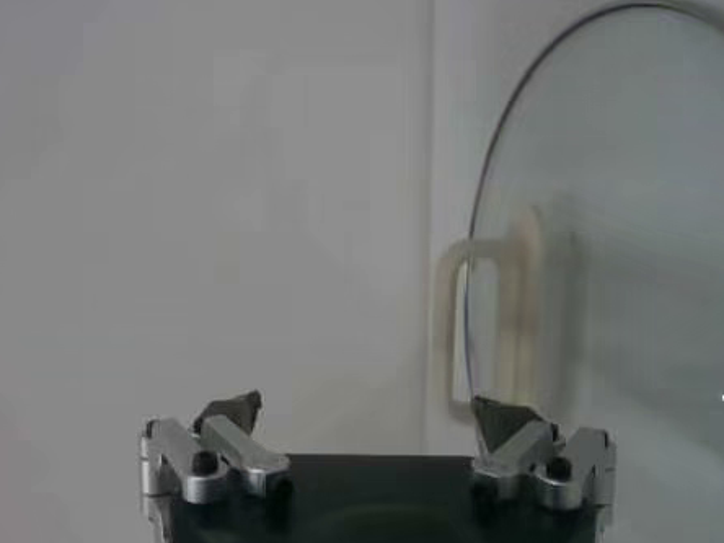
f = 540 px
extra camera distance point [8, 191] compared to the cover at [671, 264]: 274 millimetres.
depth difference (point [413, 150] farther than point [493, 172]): 154 millimetres.
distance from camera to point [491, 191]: 344 millimetres.
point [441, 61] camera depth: 449 millimetres.
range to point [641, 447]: 204 millimetres.
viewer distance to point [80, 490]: 518 millimetres.
